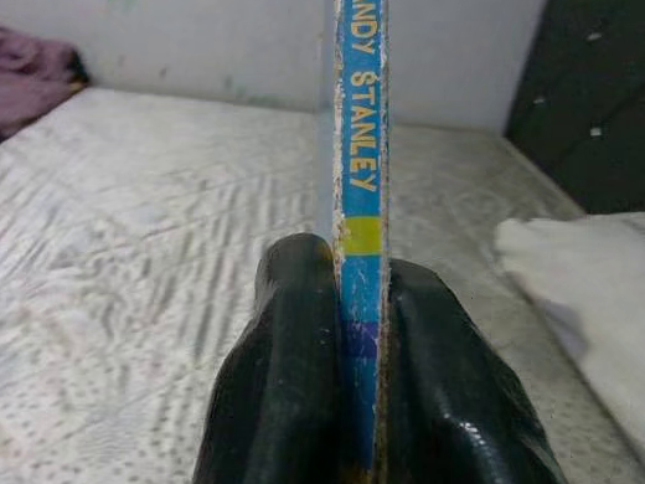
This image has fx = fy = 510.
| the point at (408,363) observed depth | 6.4 centimetres |
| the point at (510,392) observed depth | 6.1 centimetres |
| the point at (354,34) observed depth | 8.8 centimetres |
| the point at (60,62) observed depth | 128.7 centimetres |
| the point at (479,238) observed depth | 97.5 centimetres |
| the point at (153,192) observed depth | 93.6 centimetres |
